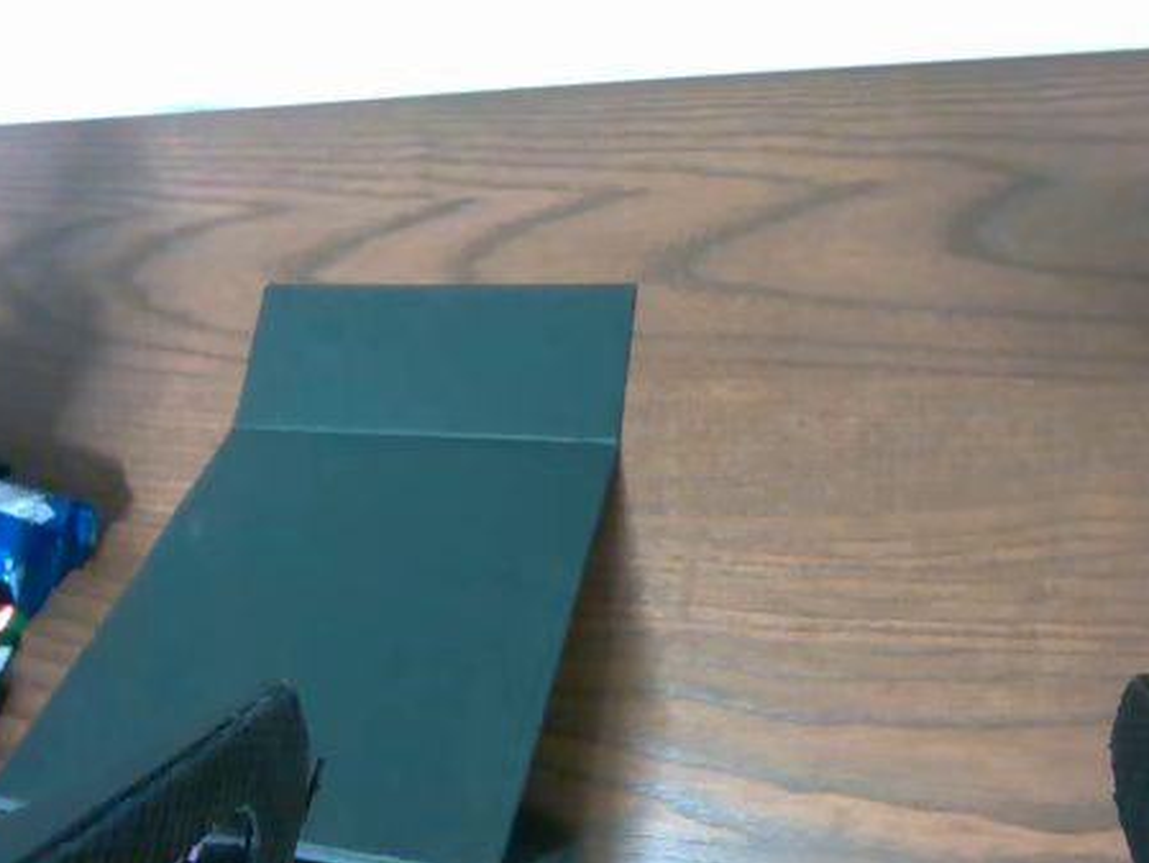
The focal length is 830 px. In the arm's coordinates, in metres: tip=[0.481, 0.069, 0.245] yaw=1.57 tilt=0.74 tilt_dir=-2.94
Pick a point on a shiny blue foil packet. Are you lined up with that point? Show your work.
Shiny blue foil packet: pixel (8, 531)
Going straight down, the gripper lands at: (817, 706)
Error right in the image ~ -0.356 m
Error up in the image ~ 0.072 m
Image right, in the arm's axes = (cos(yaw), sin(yaw)) = (cos(1.57), sin(1.57)) = (0.001, 1.000)
Image up, in the arm's axes = (-sin(yaw), cos(yaw)) = (-1.000, 0.001)
Move = error right * image right + error up * image up = -0.356 * (0.001, 1.000) + 0.072 * (-1.000, 0.001) = (-0.072, -0.356) m
Goal = tip + move = (0.481, 0.069) + (-0.072, -0.356) = (0.409, -0.287) m
Length of the move = sqrt((-0.072)**2 + (-0.356)**2) = 0.363 m
Lined up (within 0.02 m)? 0.363 >= 0.02, so no
